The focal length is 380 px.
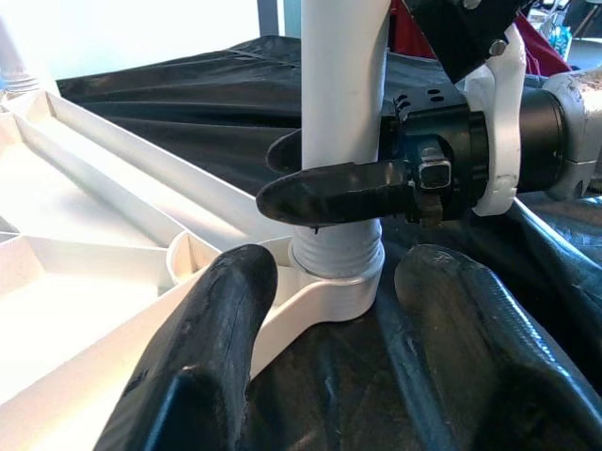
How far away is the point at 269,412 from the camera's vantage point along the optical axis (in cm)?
17.0

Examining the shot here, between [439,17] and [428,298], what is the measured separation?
10.0 cm

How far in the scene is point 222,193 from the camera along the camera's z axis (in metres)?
0.26

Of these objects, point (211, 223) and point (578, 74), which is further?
point (211, 223)

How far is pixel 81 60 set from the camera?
547 millimetres

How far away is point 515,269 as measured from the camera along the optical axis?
0.24 meters

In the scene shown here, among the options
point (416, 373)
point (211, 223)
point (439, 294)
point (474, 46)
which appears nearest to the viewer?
point (439, 294)

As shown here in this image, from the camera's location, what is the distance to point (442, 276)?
0.08 m

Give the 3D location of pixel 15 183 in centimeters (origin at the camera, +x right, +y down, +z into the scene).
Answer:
(-23.4, -3.1, 30.8)

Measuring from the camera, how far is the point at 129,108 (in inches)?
17.25

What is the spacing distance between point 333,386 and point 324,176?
9.9 centimetres

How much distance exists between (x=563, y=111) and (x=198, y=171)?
213 millimetres

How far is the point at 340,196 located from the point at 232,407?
0.10 meters

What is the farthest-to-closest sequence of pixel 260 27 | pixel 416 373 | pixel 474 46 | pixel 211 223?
pixel 260 27, pixel 211 223, pixel 416 373, pixel 474 46

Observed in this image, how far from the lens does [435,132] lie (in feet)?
0.53

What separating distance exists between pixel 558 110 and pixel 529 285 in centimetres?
11.2

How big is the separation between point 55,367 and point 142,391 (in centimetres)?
10.7

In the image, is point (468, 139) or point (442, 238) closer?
point (468, 139)

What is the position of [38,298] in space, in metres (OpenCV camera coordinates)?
(-0.149, 0.043, 0.213)

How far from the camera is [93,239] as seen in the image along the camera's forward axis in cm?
24.9

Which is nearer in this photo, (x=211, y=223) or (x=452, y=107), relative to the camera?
(x=452, y=107)

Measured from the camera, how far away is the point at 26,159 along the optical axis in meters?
0.34

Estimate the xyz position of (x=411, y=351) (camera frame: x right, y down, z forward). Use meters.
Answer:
(0.053, 0.065, 0.193)
